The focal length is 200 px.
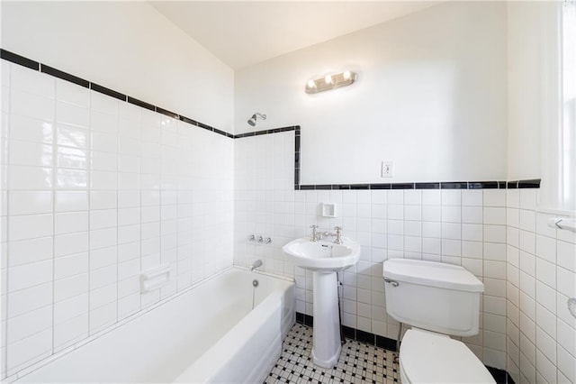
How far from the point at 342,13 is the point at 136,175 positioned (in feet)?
5.96

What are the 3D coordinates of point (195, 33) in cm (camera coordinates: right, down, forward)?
(-76, -129, 167)

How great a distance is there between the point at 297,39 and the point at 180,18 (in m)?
0.90

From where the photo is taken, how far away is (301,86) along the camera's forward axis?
1.84 metres

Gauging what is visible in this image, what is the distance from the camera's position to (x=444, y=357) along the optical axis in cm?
97

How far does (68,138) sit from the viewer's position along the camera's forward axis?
1.05 metres

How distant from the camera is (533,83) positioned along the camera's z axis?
3.48ft

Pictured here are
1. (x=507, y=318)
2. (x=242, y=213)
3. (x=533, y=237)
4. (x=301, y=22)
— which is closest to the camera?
(x=533, y=237)

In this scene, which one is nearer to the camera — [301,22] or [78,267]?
[78,267]

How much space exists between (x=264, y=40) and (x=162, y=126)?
1.11 metres

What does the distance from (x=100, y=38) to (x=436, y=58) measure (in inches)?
83.1

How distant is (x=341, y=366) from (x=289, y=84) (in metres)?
2.27

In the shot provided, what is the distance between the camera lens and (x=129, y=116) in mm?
1305

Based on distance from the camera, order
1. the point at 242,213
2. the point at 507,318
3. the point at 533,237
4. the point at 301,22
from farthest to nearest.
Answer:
1. the point at 242,213
2. the point at 301,22
3. the point at 507,318
4. the point at 533,237

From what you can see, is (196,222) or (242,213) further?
(242,213)

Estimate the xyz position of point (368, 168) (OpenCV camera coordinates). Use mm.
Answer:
(627, -186, 1592)

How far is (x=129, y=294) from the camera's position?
1297 millimetres

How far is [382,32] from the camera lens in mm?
1556

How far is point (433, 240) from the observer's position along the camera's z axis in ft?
4.60

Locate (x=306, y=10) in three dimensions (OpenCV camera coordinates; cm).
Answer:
(13, -128, 144)

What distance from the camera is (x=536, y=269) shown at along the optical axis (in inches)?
41.0

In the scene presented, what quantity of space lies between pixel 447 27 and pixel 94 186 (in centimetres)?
242
